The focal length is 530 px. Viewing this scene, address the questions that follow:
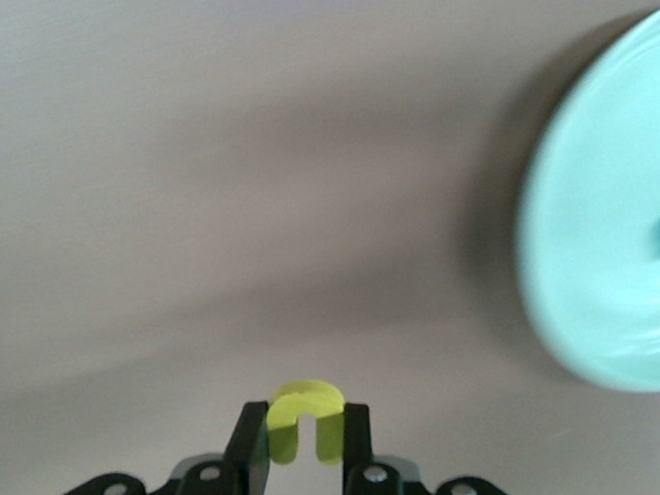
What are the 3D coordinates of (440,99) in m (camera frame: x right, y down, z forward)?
(0.049, -0.065, 0.230)

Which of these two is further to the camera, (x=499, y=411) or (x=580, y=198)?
(x=499, y=411)

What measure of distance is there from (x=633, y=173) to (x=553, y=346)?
9.4 centimetres

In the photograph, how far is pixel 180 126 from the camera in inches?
8.57

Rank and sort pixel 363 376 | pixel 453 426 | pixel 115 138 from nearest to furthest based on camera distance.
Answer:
pixel 115 138 < pixel 363 376 < pixel 453 426

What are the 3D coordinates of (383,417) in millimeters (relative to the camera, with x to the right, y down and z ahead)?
(29, 92, 283)

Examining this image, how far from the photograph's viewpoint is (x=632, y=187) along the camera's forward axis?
253 millimetres

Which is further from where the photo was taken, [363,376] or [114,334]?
[363,376]

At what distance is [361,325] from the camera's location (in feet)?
0.859

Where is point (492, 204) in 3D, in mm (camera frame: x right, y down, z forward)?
(79, -21, 251)

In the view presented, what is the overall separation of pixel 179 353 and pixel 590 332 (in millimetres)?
211

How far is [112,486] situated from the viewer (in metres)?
0.112

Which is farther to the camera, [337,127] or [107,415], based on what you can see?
[107,415]

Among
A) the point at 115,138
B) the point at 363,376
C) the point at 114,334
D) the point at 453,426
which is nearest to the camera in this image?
the point at 115,138

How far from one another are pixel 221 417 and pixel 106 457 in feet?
0.198

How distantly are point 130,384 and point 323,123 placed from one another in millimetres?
154

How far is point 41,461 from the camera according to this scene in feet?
0.850

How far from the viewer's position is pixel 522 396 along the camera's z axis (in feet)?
0.962

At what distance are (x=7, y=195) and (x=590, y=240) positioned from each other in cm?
26.6

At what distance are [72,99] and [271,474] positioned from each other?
8.25 inches

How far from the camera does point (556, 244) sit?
0.253m

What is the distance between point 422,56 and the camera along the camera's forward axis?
0.223 meters

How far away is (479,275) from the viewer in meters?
0.262
